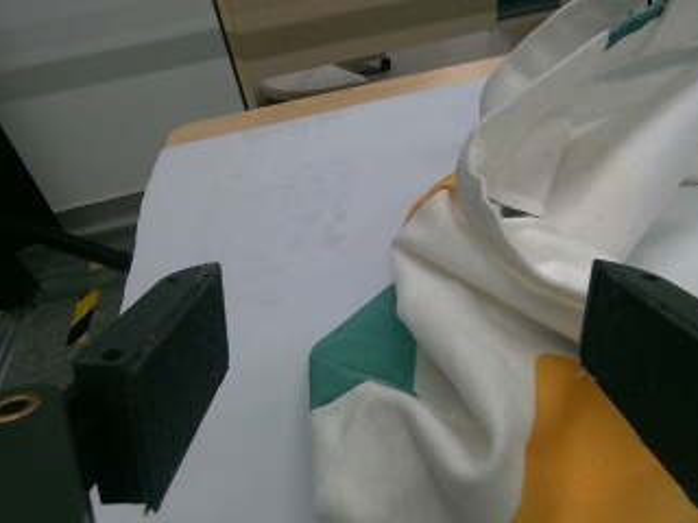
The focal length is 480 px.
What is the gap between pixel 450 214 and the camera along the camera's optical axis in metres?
0.215

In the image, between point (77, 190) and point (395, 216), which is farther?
point (77, 190)

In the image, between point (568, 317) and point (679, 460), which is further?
point (568, 317)

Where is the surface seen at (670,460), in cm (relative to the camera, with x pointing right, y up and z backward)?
(5.7, -3.5, -8.2)

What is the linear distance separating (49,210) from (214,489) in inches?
56.20

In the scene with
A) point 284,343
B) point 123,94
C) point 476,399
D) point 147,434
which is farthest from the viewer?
point 123,94

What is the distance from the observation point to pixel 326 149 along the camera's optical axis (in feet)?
1.387

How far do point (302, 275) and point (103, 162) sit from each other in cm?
123.2

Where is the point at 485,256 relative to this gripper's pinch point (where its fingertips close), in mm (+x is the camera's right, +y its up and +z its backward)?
(46, 10, -86)

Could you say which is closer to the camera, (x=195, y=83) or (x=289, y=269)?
(x=289, y=269)

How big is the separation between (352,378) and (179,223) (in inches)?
11.49

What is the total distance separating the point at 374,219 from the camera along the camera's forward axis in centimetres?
31.7

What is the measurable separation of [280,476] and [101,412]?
0.562 feet

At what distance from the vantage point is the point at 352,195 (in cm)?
35.1

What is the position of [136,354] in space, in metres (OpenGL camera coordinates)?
(-0.032, -0.014, -0.071)

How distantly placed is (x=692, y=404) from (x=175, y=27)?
1360 millimetres

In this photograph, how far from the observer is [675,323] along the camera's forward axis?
0.257 feet

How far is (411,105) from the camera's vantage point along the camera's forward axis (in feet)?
1.301

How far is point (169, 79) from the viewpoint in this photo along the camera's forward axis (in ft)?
4.088

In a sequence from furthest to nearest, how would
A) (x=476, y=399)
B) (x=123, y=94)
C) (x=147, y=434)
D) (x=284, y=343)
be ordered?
(x=123, y=94) → (x=284, y=343) → (x=476, y=399) → (x=147, y=434)

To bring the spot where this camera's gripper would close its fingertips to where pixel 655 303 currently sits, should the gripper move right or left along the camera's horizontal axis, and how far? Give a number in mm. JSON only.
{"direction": "right", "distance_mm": 44}

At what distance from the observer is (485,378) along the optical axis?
0.182 m

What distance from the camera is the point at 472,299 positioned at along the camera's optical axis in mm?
209

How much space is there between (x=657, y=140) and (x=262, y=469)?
24.5 centimetres

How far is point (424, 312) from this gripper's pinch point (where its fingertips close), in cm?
10.1

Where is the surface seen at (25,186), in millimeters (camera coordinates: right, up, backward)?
(-915, 213, -1342)

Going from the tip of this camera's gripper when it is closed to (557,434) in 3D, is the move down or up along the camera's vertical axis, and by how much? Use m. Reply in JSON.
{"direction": "down", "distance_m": 0.055}
